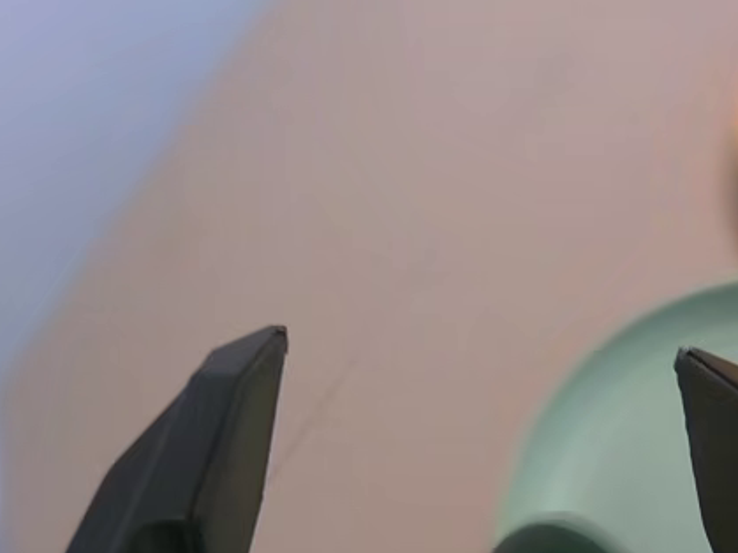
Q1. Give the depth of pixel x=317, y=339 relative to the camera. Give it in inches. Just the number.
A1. 17.9

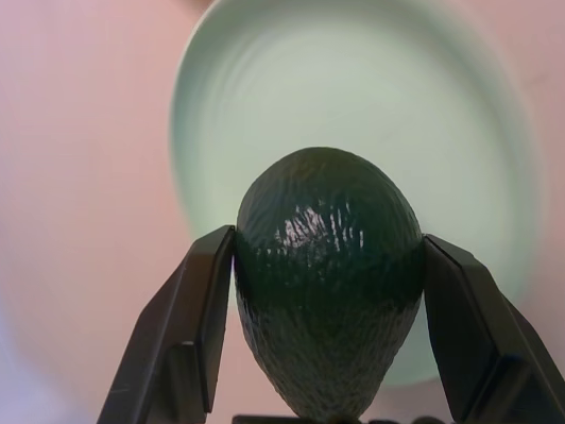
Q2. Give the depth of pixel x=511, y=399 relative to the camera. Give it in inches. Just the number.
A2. 3.1

